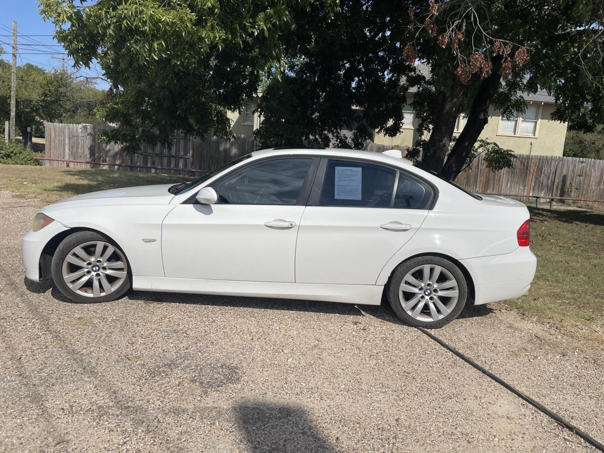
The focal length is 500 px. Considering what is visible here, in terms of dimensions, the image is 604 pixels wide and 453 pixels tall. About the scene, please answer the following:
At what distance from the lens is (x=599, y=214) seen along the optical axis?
1648 cm

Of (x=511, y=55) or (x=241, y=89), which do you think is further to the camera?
(x=241, y=89)

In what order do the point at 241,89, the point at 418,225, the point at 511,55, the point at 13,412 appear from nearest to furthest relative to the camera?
the point at 13,412 < the point at 418,225 < the point at 511,55 < the point at 241,89

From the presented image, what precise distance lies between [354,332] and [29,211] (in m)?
8.04

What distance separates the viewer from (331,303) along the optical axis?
5.66 meters

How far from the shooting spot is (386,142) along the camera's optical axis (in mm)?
25469

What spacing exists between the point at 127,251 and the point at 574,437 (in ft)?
13.1

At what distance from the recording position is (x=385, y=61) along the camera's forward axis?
41.2 feet

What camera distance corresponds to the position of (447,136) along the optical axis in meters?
10.2

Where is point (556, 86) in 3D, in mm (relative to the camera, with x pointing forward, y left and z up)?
(12406, -6258, 3441)

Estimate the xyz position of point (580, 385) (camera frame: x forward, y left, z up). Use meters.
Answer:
(4.05, -2.24, -1.28)

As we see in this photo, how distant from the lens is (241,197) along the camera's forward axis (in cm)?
493

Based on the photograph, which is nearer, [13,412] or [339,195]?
[13,412]

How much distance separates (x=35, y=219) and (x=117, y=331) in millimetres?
1588

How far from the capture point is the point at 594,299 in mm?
6316

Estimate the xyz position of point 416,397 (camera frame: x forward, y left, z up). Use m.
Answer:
(3.70, -0.84, -1.25)

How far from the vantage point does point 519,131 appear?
1000 inches

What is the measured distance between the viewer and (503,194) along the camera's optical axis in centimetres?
1997

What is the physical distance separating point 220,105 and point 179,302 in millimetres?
7798

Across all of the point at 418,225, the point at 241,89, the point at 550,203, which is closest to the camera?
the point at 418,225

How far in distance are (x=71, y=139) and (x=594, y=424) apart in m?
23.6

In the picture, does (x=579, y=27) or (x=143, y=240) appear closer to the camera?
(x=143, y=240)

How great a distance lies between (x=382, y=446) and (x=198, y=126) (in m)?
10.2
